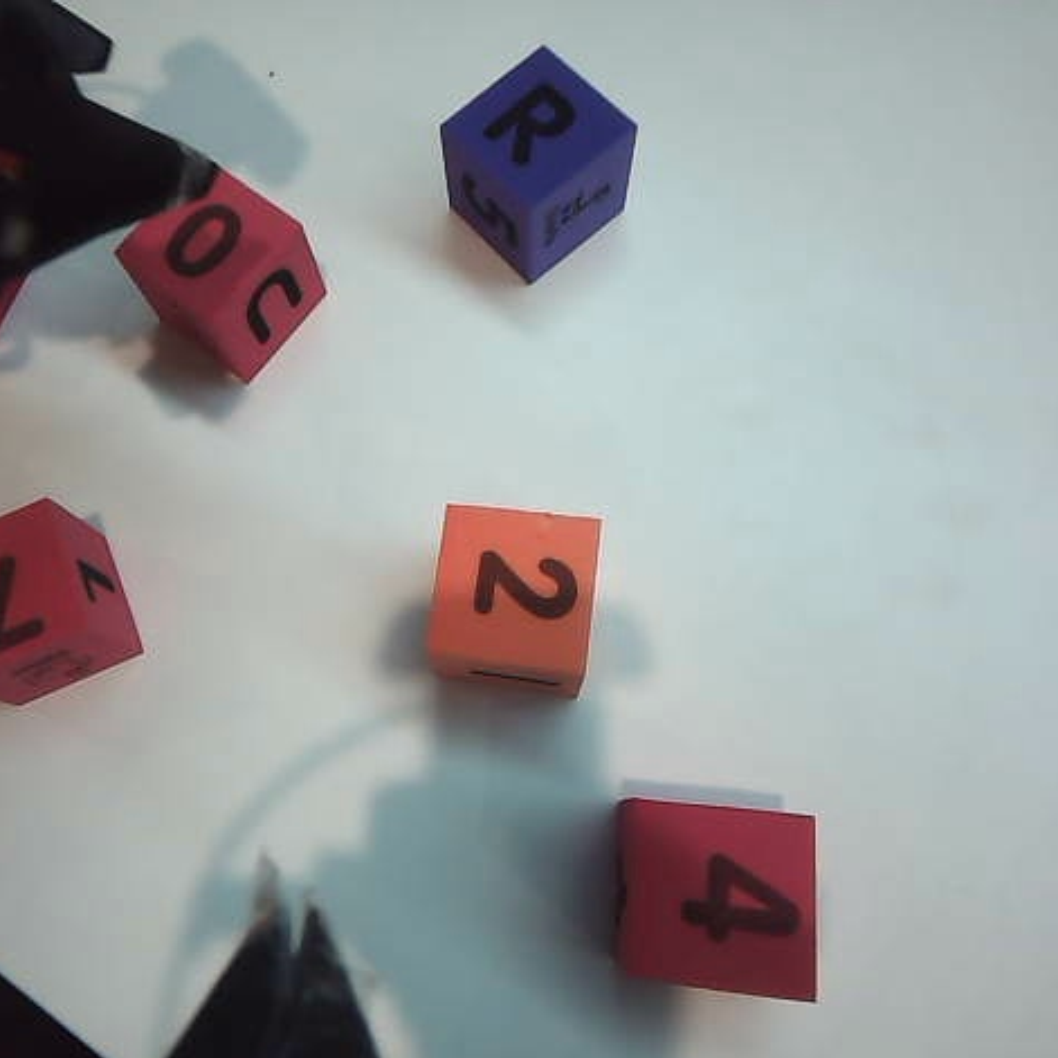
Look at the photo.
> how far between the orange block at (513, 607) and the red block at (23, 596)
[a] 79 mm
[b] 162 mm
b
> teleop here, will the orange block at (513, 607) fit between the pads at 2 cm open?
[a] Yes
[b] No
b
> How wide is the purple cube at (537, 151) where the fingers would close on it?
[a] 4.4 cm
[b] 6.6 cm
b
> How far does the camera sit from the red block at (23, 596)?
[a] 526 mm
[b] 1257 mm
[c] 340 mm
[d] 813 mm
c
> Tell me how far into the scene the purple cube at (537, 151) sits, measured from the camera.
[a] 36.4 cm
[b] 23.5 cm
a
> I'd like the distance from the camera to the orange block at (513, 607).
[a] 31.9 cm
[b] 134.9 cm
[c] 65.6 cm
a
